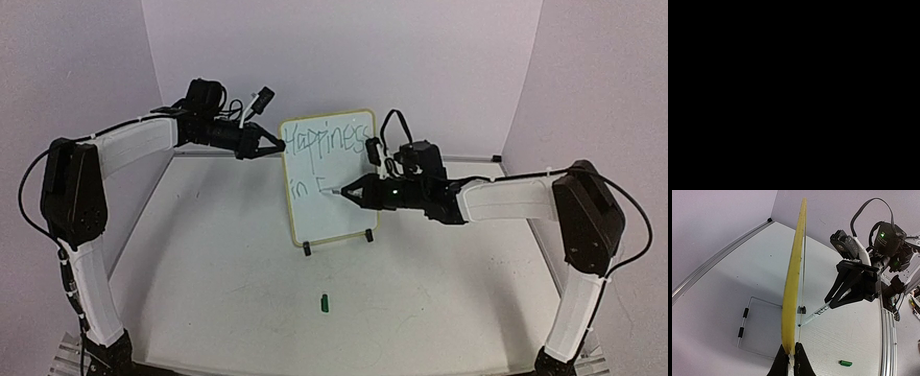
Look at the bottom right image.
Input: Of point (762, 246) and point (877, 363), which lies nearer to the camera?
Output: point (877, 363)
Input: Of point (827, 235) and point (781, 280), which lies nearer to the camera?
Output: point (781, 280)
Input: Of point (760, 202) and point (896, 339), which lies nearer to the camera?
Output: point (896, 339)
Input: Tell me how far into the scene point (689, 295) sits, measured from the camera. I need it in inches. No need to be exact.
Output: 12 inches
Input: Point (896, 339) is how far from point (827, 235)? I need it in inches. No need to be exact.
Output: 26 inches
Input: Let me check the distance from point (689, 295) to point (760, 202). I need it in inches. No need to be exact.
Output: 21 inches
